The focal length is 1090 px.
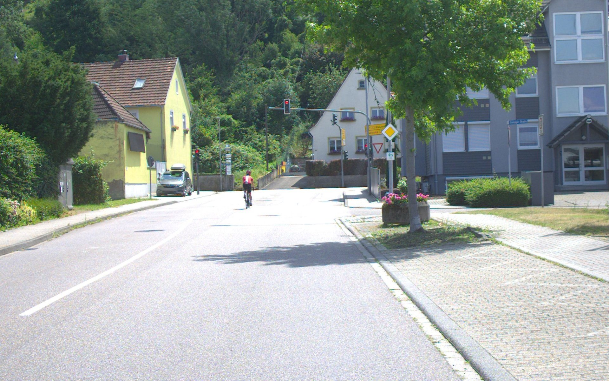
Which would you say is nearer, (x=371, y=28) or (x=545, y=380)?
(x=545, y=380)

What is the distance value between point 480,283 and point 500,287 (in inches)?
22.3

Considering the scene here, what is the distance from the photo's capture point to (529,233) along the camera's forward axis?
818 inches

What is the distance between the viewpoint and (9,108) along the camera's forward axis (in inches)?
1570

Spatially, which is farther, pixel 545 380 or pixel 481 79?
pixel 481 79

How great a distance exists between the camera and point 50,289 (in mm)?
14609

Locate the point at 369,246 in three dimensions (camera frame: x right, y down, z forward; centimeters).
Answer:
(132, 117, 2130)

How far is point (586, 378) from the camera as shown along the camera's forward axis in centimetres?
759

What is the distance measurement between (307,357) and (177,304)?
12.3 feet

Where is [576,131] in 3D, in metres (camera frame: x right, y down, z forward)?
(13.35, -2.67, 52.90)

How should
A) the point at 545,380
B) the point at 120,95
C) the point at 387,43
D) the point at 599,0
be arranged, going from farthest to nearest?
the point at 120,95 → the point at 599,0 → the point at 387,43 → the point at 545,380

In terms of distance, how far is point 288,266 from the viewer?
688 inches

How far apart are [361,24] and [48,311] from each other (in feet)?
35.9

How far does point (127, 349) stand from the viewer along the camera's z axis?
9378mm

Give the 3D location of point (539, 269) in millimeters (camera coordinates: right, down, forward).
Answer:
(3239, 1119, 14855)

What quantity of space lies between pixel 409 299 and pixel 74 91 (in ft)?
96.8

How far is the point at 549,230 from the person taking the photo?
21553mm

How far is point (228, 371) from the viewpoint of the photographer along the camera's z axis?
8225 mm

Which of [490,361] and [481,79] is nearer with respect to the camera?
[490,361]

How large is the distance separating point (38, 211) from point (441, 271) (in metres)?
21.8

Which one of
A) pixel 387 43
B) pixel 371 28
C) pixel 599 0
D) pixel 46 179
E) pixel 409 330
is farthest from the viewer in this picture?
pixel 599 0

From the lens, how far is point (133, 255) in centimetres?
2052

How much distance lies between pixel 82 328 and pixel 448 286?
17.0ft
